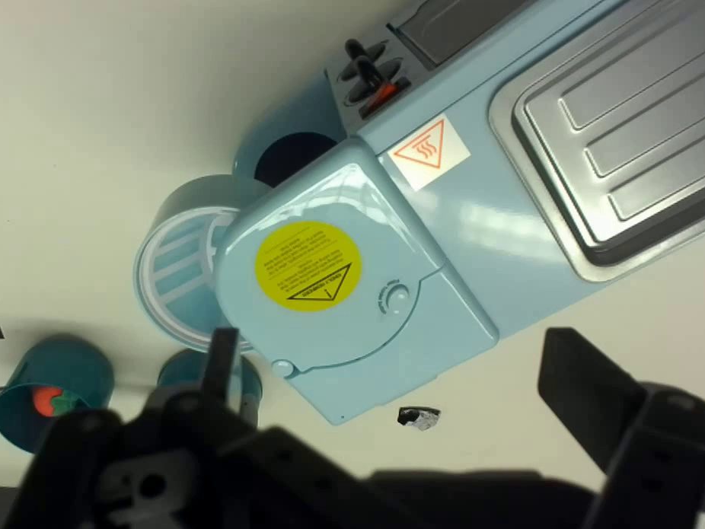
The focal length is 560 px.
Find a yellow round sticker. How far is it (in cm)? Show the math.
Position in the image: (309, 259)
Edges: (255, 266), (361, 266)
Apparent size = 361 - 255 = 106 px
Actual size ≈ 6.4 cm
Distance from the camera = focal length × actual size / apparent size = 560 × 6.4 / 106 = 33.8 cm
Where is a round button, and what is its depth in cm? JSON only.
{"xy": [397, 297], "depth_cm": 35.0}
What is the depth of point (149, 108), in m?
0.495
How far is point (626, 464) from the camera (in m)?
0.089
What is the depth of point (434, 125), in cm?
29.8
